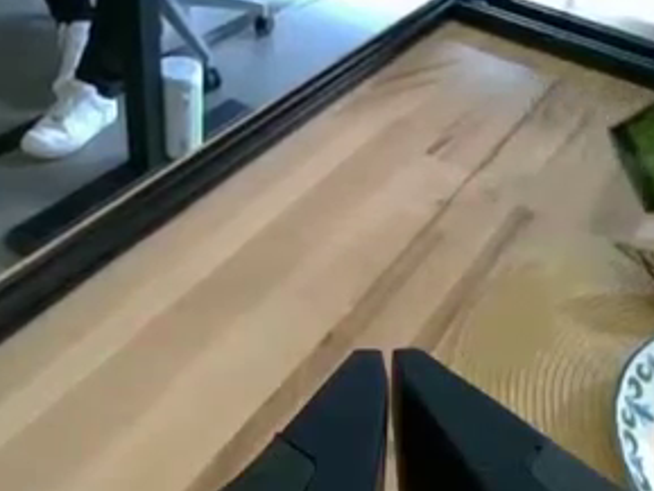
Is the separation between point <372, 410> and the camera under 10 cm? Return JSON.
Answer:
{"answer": true}
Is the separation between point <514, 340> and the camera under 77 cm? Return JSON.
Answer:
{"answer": true}
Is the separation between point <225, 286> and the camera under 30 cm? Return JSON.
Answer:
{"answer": false}
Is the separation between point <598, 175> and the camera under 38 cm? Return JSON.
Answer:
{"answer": false}
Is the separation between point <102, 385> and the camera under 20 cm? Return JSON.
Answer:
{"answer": false}
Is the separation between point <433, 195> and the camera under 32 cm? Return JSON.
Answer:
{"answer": false}
